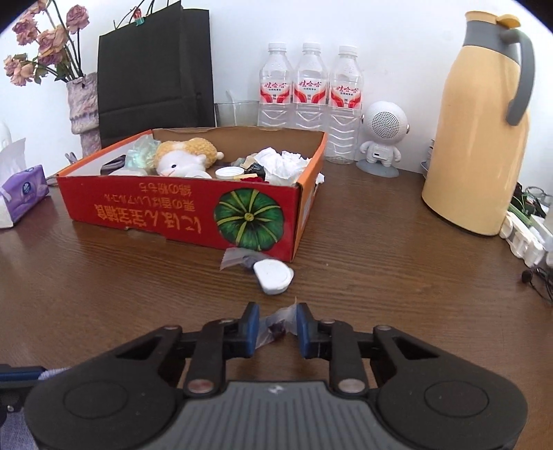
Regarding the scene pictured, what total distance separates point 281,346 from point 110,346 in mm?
119

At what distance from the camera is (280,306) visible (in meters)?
0.180

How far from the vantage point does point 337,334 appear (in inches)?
3.44

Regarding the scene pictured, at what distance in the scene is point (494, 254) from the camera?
0.770 ft

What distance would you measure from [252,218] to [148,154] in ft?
0.878

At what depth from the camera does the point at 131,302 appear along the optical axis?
0.577 ft

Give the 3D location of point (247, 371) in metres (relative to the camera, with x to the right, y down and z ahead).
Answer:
(-0.018, 0.072, 0.139)

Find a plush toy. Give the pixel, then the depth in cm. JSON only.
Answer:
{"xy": [183, 157], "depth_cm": 31.2}

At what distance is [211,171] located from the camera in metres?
0.383

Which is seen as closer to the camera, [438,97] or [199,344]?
[199,344]

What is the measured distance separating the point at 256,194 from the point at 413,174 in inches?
15.34

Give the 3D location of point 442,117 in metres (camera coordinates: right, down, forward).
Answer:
(0.224, -0.180, 0.264)

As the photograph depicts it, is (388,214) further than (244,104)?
No

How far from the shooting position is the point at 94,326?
152 mm

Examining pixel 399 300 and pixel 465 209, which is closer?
pixel 399 300

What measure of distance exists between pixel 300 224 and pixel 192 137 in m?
0.300

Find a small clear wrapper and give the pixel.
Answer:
[277,325]

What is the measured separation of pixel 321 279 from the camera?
20.3 cm

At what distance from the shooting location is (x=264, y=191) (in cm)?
18.1
